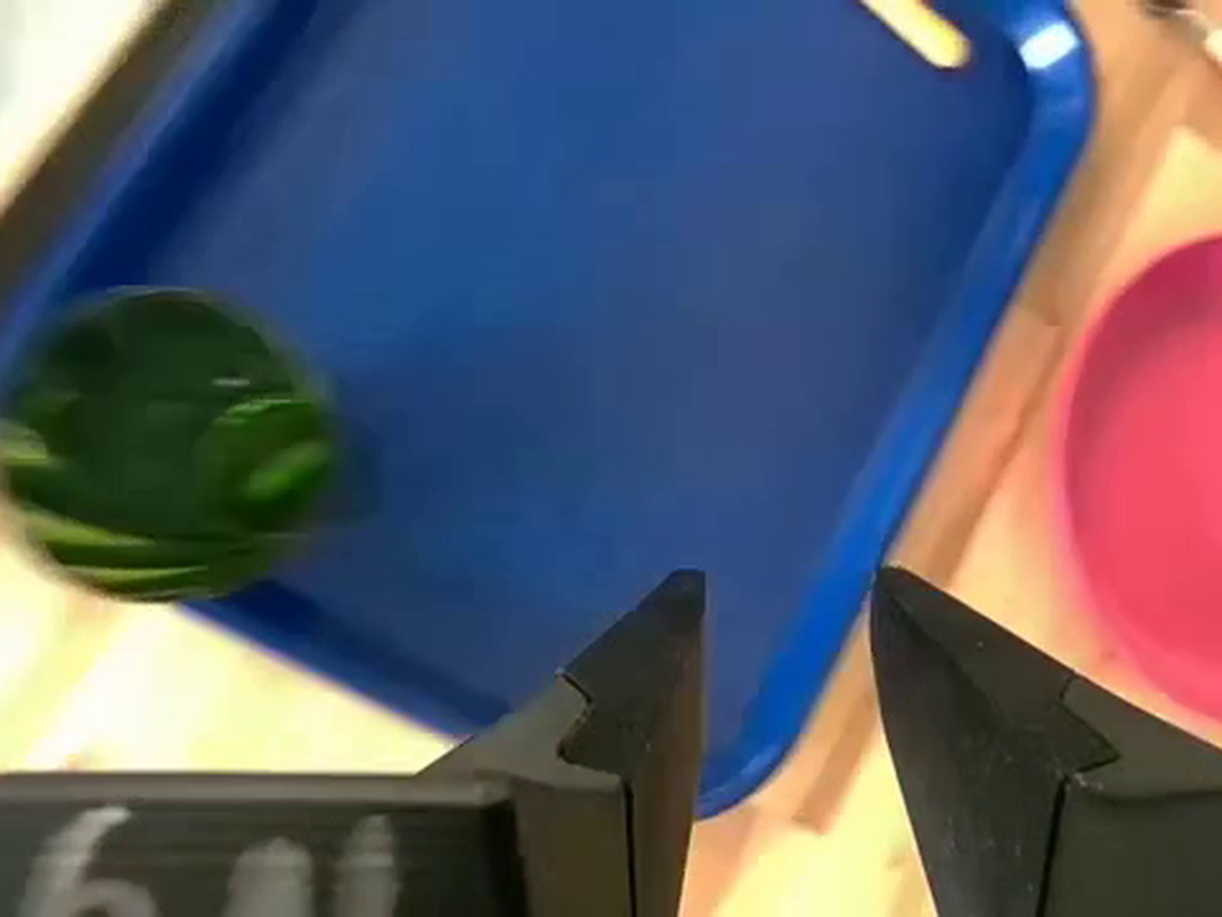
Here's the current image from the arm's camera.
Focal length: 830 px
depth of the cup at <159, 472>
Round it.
I'd say 23 cm.
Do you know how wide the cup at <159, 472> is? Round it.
9 cm
